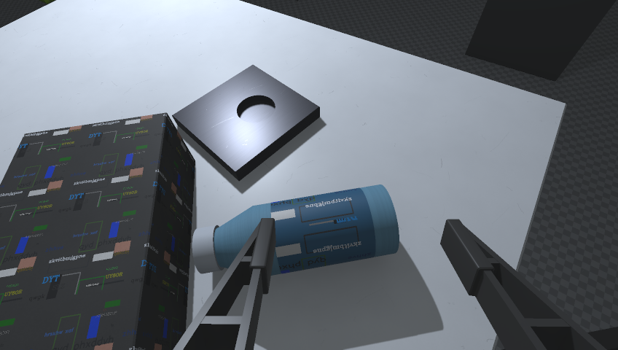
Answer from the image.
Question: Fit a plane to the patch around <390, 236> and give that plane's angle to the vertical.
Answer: 38°

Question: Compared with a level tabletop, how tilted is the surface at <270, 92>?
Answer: 1°

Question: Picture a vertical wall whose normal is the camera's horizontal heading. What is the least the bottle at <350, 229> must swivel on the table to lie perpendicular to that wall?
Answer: 85°

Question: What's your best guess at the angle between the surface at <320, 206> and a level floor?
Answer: 13°

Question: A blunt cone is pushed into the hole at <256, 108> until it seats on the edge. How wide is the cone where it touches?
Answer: 37 mm

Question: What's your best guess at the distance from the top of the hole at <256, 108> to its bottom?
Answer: 7 mm

